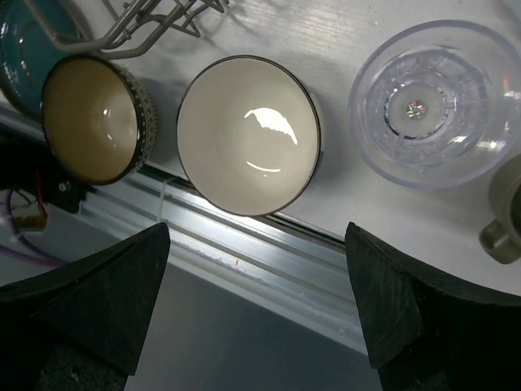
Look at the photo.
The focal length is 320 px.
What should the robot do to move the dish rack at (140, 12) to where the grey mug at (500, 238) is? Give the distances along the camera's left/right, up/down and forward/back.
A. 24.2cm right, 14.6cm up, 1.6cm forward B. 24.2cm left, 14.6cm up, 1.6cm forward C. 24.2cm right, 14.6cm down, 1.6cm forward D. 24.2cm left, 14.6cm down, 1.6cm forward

C.

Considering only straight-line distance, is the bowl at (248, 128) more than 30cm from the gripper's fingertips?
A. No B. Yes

A.

